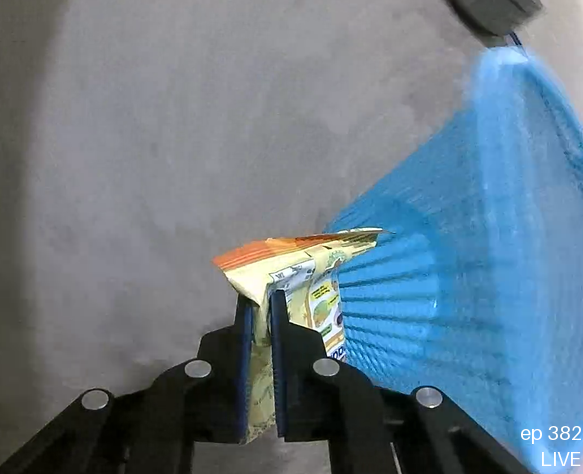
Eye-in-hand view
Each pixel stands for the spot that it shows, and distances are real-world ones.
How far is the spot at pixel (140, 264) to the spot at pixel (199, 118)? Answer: 10.1 cm
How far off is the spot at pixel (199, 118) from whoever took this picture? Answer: 20.2 cm
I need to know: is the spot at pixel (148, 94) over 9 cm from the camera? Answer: yep
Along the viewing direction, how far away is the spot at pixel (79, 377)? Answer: 17.1 cm
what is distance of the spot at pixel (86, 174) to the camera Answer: 17.5 cm
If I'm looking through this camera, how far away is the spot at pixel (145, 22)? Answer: 18.2 cm
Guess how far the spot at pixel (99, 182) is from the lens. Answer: 17.9 cm
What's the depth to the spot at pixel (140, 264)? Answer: 19.1 cm
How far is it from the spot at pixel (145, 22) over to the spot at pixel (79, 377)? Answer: 24.6 cm
